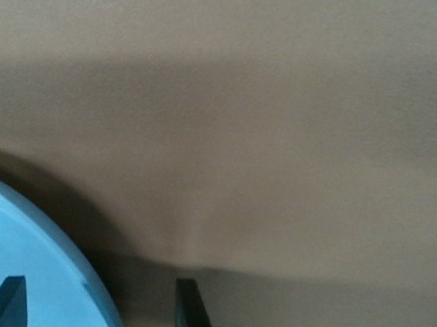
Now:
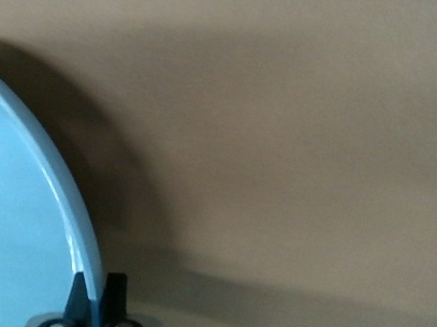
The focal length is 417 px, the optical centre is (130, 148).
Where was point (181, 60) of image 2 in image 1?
[131, 96]
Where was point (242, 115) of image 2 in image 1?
[191, 141]
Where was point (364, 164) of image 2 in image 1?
[304, 176]
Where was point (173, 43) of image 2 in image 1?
[121, 81]
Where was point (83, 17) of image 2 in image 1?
[37, 64]
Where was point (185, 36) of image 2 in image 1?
[131, 74]
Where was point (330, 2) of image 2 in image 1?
[254, 35]
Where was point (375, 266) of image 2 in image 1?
[327, 267]
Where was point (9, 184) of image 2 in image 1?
out of view
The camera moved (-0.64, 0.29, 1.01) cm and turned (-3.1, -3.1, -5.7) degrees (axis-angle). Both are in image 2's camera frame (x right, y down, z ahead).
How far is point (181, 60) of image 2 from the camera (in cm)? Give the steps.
In image 1: (131, 96)
Lens distortion: small
Without the rotation = (131, 96) rotated by (3.1, 3.1, 5.7) degrees = (160, 74)
Shift in x = 160 - 181 = -21 px
Pixels from centre = 160 - 130 = 30 px
Depth = (focal length · move right - pixels from centre · move ahead) / shift = (417 · (-0.64) - 30 · 1.01) / (-21) = (-266.88 - 30.3) / (-21) = -297.18 / (-21) = 14.2 cm
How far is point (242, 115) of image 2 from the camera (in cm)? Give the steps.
In image 1: (191, 141)
Lens distortion: small
Without the rotation = (191, 141) rotated by (3.1, 3.1, 5.7) degrees = (216, 126)
Shift in x = 216 - 242 = -26 px
Pixels from centre = 216 - 130 = 86 px
Depth = (focal length · move right - pixels from centre · move ahead) / shift = (417 · (-0.64) - 86 · 1.01) / (-26) = (-266.88 - 86.86) / (-26) = -353.74 / (-26) = 13.6 cm
